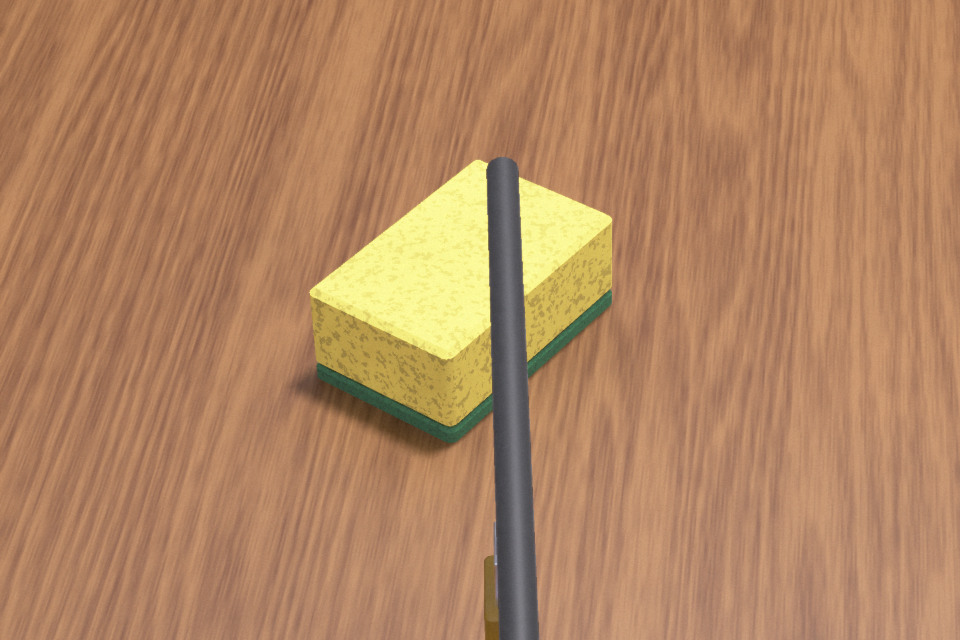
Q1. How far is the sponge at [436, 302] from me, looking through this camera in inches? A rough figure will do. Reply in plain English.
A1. I'd estimate 31 inches.

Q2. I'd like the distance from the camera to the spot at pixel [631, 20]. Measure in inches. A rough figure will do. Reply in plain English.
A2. The camera is 39 inches from the spot at pixel [631, 20].

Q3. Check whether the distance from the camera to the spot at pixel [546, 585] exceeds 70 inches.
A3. No.

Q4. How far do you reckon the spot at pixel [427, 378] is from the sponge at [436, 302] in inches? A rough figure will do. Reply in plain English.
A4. My estimate is 1 inch.

